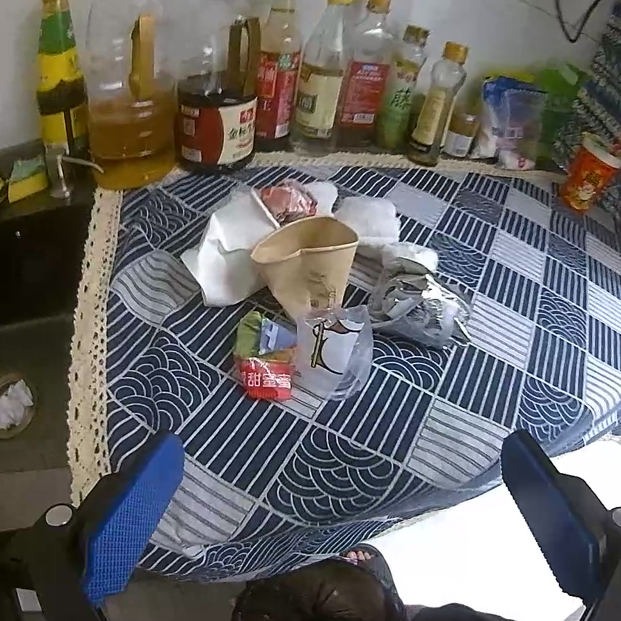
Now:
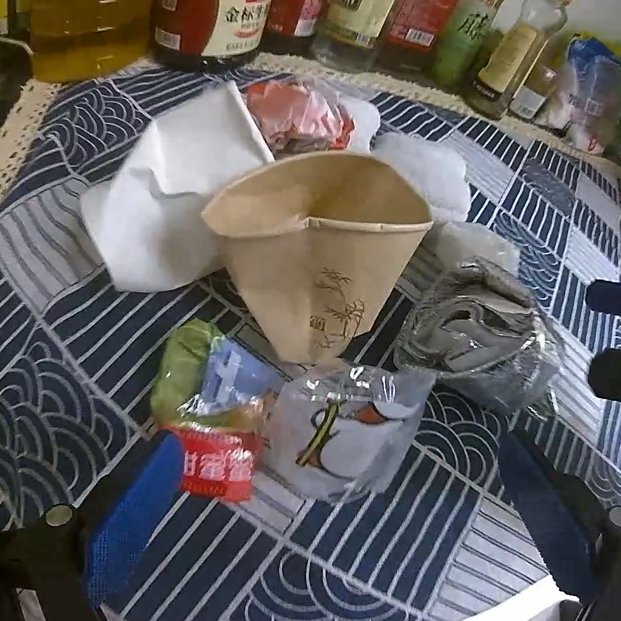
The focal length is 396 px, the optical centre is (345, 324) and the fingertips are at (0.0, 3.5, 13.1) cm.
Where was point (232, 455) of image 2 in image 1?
[278, 374]
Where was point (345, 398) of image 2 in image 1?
[326, 320]
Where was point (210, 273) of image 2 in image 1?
[254, 292]
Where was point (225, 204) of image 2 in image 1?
[260, 251]
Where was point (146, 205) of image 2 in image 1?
[217, 258]
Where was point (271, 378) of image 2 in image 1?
[295, 337]
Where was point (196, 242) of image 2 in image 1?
[245, 276]
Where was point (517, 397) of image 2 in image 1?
[438, 331]
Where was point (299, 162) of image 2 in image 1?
[293, 226]
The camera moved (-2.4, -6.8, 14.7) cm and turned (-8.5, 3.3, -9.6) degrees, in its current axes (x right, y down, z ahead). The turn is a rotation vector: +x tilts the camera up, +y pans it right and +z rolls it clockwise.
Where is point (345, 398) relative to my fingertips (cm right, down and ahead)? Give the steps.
Match in image 1: (326, 320)
Lens distortion: small
With the camera's turn undone = (326, 320) rotated by (8.5, -3.3, 9.6) degrees = (309, 256)
Parallax in y = 256 - 398 = -142 px
Pixels from centre = 256 - 324 = -68 px
Depth = (focal length × move down - pixels from centre × move ahead) / parallax = (396 × (-6.8) - (-68) × 14.7) / (-142) = (-2692.8 - (-999.6)) / (-142) = -1693.2 / (-142) = 11.9 cm
Right of the camera = (x - centre x) × depth / focal length = (345 - 345) × 11.9 / 396 = 0.0 cm
Down from the camera = (y - centre y) × depth / focal length = (398 - 324) × 11.9 / 396 = 2.2 cm
Offset = (right, down, depth) - fingertips = (0.0, 2.2, 11.9) - (0.0, 3.5, 13.1) = (0.0, -1.3, -1.2) cm
If I closed now, would that point be between the fingertips? maybe
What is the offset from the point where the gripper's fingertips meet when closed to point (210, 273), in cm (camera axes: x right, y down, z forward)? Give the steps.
Match in image 1: (254, 292)
Lens distortion: small
With the camera's turn undone = (254, 292) rotated by (8.5, -3.3, 9.6) degrees = (239, 214)
Parallax in y = 214 - 273 = -59 px
Pixels from centre = 214 - 324 = -110 px
Depth = (focal length × move down - pixels from centre × move ahead) / parallax = (396 × (-6.8) - (-110) × 14.7) / (-59) = (-2692.8 - (-1617)) / (-59) = -1075.8 / (-59) = 18.2 cm
Right of the camera ≈ -6.4 cm
Down from the camera ≈ -2.5 cm
Offset = (right, down, depth) - fingertips = (-6.4, -2.5, 18.2) - (0.0, 3.5, 13.1) = (-6.4, -6.0, 5.1) cm
If I closed now, would that point be between the fingertips? no
